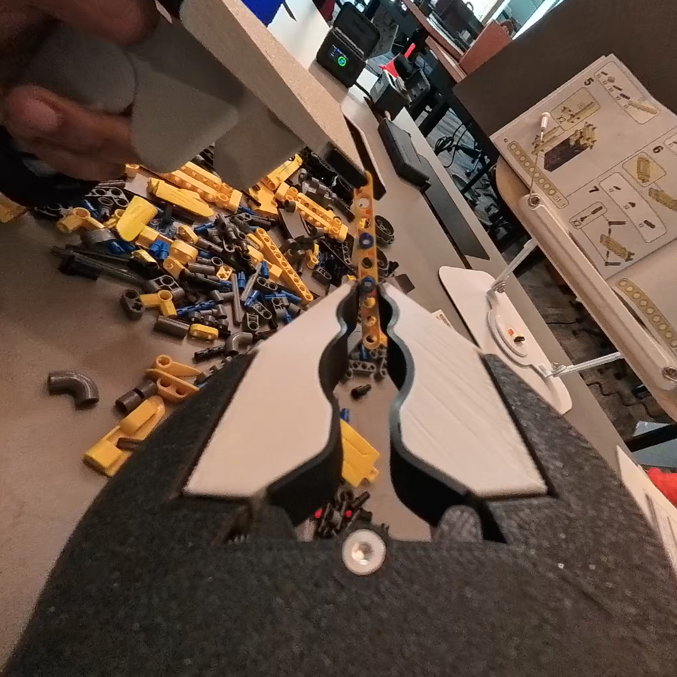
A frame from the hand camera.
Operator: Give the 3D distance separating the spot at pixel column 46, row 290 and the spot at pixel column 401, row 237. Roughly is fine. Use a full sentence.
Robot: The distance of the spot at pixel column 46, row 290 from the spot at pixel column 401, row 237 is about 0.35 m.
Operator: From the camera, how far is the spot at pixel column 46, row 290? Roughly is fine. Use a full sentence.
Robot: The depth of the spot at pixel column 46, row 290 is 0.19 m.
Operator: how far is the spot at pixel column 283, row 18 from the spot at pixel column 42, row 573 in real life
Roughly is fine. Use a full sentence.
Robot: As the crow flies, the spot at pixel column 42, row 573 to the spot at pixel column 283, row 18 is 0.79 m.
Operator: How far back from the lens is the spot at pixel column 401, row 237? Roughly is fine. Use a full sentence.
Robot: The distance between the lens and the spot at pixel column 401, row 237 is 0.44 m.
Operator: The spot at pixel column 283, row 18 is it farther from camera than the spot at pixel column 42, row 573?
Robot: yes
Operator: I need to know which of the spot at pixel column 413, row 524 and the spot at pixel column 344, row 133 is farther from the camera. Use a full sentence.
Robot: Depth comparison of the spot at pixel column 413, row 524 and the spot at pixel column 344, row 133: the farther is the spot at pixel column 413, row 524.
